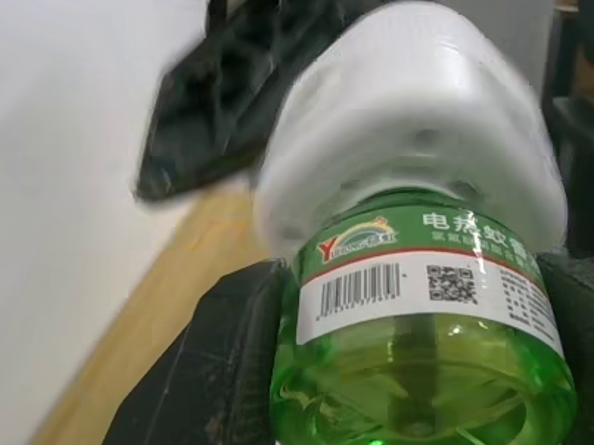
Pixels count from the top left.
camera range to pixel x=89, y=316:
39 centimetres
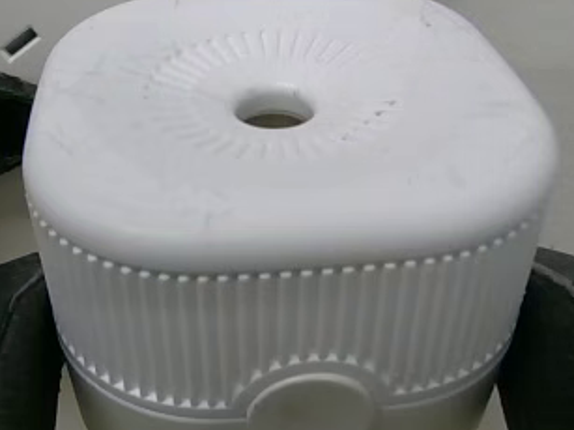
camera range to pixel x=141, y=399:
8 centimetres
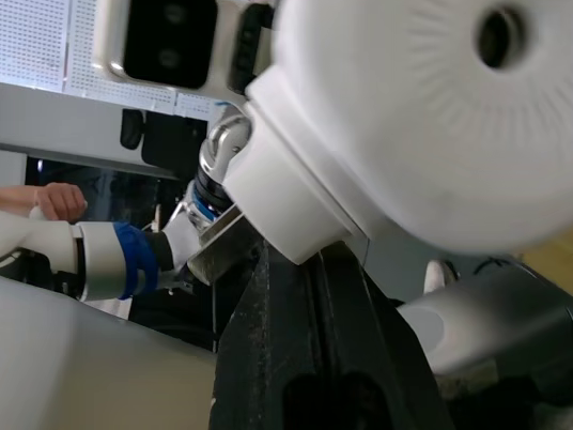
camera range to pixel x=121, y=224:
34 centimetres
